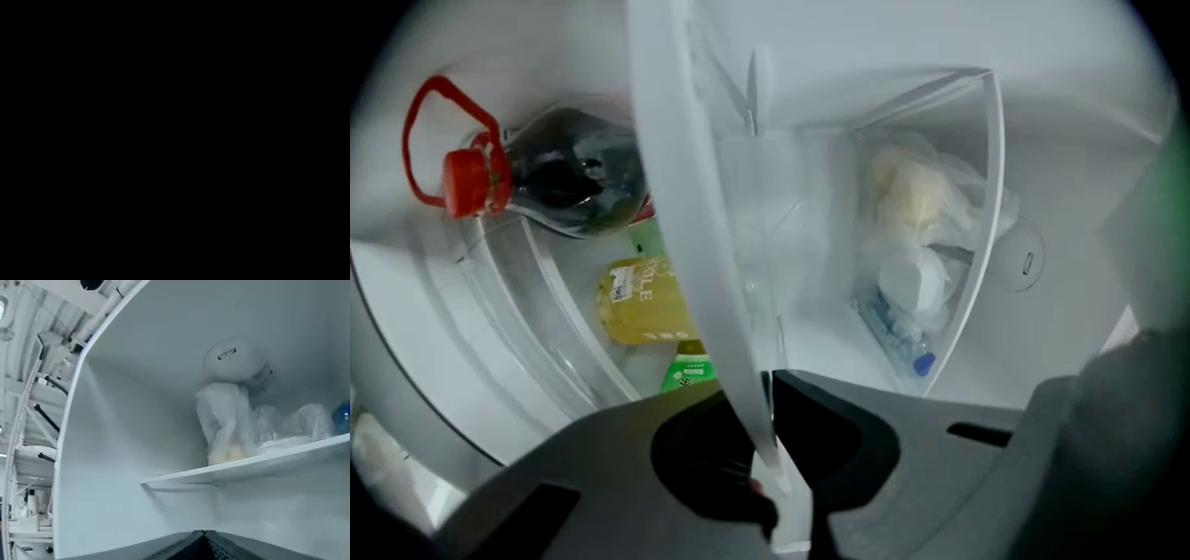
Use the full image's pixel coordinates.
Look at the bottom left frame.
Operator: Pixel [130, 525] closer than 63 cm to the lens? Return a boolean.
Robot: true
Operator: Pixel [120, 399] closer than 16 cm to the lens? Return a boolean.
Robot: false
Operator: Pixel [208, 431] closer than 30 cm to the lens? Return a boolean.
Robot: false
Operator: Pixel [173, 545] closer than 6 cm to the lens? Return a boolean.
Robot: false
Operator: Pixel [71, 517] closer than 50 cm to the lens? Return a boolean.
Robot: true
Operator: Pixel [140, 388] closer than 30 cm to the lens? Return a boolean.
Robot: false
